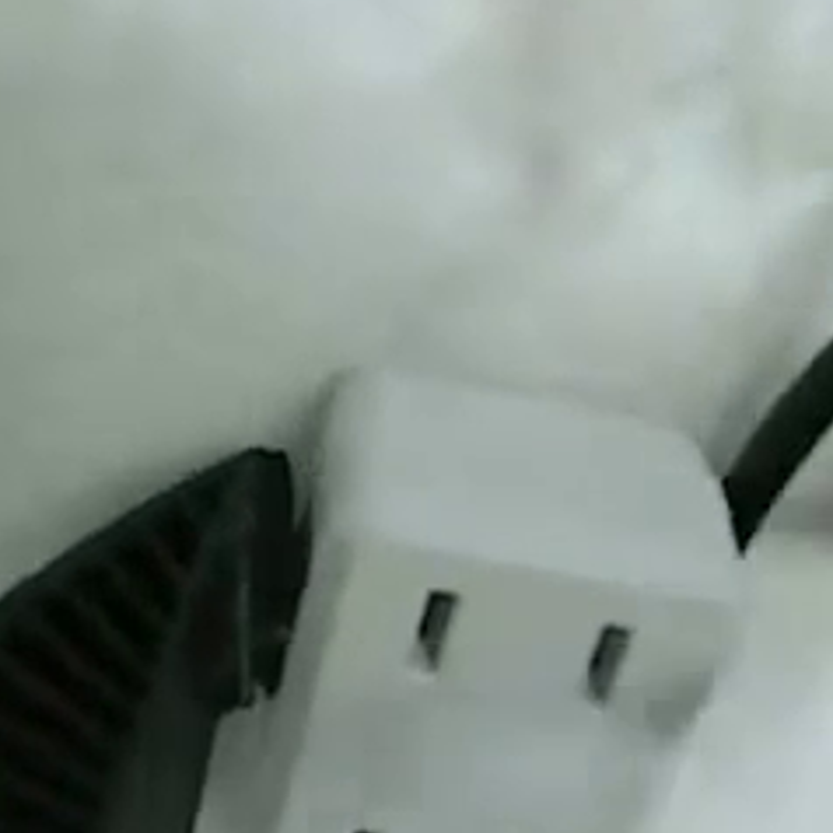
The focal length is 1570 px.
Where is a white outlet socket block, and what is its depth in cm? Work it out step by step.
Position in the image: (488, 729)
Opposite edges: (289, 681), (677, 759)
Span in the image = √((677 − 289)² + (759 − 681)²) = 396 px
Physical span ≈ 3.2 cm
Distance = focal length × physical span / span in the image = 1570 × 3.2 / 396 = 12.7 cm
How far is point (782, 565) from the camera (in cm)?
14.0
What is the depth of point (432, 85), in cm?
12.1
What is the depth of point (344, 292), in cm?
12.8
